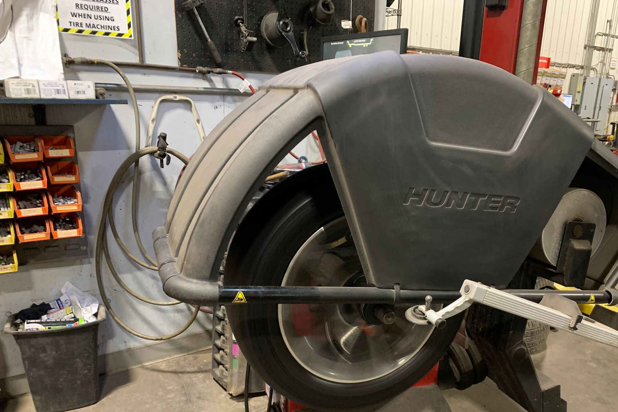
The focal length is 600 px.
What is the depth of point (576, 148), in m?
1.63
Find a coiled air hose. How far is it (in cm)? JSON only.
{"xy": [133, 218], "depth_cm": 261.2}
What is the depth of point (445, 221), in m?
1.59
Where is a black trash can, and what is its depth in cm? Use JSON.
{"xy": [61, 365], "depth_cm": 246.4}
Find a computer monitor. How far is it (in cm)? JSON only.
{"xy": [364, 43], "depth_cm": 266.8}
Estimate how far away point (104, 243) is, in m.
2.60
